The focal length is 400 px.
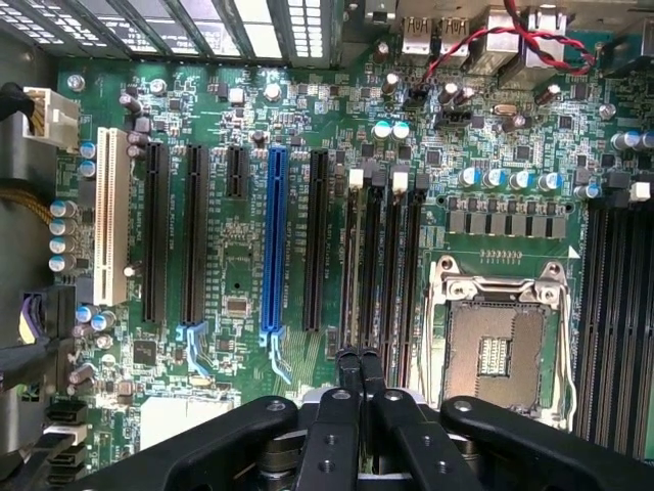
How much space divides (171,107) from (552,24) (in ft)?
0.593

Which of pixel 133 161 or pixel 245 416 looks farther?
pixel 133 161

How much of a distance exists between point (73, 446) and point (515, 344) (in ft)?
0.777

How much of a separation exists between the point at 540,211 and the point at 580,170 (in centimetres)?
2.9

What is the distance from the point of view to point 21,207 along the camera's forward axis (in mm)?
191

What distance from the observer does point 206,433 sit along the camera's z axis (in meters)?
0.089

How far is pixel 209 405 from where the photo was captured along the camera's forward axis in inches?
8.16

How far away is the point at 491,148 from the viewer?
0.669ft

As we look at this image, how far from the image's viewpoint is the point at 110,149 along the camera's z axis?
0.621ft

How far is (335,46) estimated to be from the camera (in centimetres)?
18.1

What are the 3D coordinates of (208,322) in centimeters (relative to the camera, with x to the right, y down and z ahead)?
(-6.1, 3.8, 20.9)

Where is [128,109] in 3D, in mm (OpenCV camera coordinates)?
(-100, -71, 202)

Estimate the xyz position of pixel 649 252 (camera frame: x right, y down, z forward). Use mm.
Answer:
(166, 1, 204)

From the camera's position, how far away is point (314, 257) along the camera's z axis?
8.00 inches

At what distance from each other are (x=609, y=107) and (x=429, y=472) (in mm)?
212

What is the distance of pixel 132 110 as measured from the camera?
0.200 m

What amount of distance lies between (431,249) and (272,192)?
85mm

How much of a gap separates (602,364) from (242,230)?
0.650 ft

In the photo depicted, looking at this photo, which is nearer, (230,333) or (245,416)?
(245,416)

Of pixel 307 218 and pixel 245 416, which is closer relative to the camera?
pixel 245 416

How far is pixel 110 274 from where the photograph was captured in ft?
0.633
